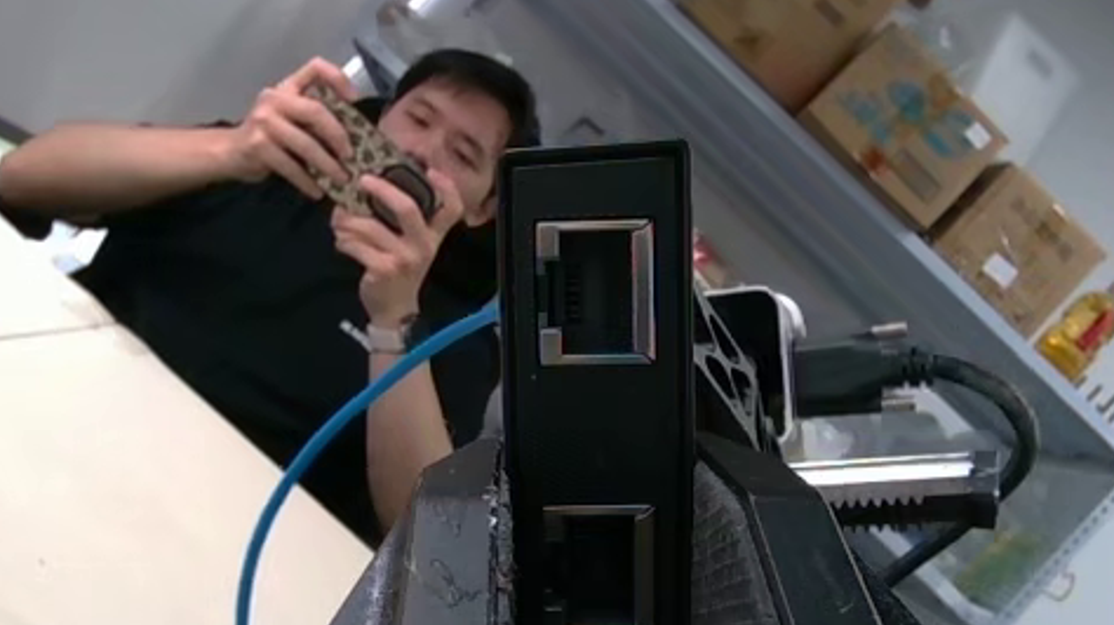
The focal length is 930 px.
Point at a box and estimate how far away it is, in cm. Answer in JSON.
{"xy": [595, 414], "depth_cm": 9.3}
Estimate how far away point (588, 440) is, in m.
0.093
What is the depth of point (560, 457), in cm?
9.3
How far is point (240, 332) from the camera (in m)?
0.899
